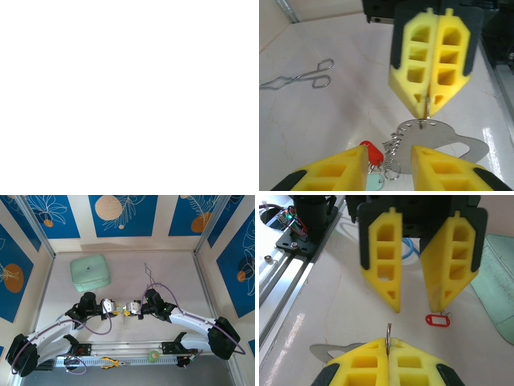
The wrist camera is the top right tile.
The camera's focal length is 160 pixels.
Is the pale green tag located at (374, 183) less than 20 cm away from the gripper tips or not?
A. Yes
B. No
A
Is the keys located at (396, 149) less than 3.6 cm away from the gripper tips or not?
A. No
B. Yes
A
